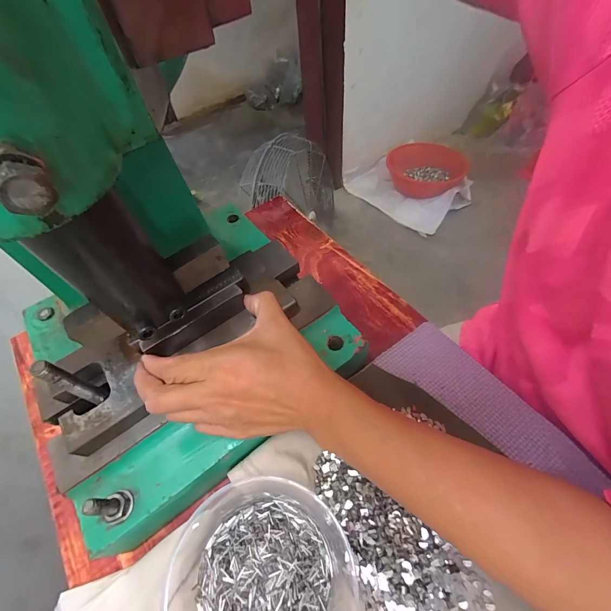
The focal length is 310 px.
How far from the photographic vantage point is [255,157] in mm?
884

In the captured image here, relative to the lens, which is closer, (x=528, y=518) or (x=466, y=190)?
(x=528, y=518)

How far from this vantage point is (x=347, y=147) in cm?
154.2

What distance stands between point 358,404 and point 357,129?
1616 mm

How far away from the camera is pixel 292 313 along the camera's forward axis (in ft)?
0.943

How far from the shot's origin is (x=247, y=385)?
0.664ft

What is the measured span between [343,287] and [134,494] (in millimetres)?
283

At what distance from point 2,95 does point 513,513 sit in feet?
0.899

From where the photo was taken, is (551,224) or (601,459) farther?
(601,459)

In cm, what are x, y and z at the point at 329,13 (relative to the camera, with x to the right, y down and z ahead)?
(8.1, -98.5, 104.6)

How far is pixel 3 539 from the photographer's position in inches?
15.94

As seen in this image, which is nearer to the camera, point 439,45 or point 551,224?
point 551,224

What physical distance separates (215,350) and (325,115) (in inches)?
57.73

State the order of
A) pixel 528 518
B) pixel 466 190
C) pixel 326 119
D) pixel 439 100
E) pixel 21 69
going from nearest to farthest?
1. pixel 21 69
2. pixel 528 518
3. pixel 326 119
4. pixel 466 190
5. pixel 439 100

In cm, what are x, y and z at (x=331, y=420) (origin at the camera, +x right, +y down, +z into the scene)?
(1.7, 7.6, 20.5)

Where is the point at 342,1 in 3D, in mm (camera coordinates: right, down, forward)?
(120, -993, 1015)

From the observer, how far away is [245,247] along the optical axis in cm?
36.0

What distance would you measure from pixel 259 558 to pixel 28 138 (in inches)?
10.68

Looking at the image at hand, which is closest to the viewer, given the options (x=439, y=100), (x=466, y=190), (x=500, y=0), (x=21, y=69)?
(x=21, y=69)

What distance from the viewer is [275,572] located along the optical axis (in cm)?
21.9

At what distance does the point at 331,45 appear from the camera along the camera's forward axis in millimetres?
1142

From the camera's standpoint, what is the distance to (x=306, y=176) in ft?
3.900

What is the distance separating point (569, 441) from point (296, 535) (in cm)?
24.8
